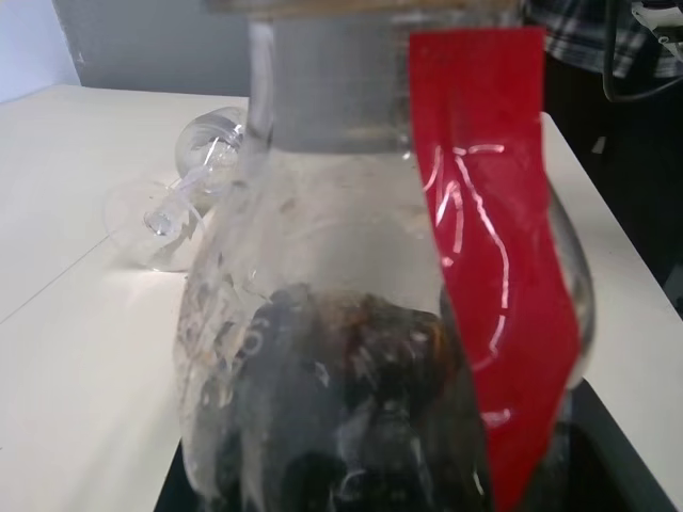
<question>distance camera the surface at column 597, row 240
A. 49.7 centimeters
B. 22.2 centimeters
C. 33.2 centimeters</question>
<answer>C.</answer>
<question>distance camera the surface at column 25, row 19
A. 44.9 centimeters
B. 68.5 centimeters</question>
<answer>B.</answer>
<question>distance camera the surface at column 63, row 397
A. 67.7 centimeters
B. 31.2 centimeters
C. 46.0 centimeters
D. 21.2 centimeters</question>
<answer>D.</answer>
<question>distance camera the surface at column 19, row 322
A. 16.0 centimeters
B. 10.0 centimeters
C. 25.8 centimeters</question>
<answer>C.</answer>
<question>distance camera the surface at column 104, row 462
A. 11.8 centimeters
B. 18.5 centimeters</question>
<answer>B.</answer>
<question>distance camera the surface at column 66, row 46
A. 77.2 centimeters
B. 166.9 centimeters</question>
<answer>A.</answer>
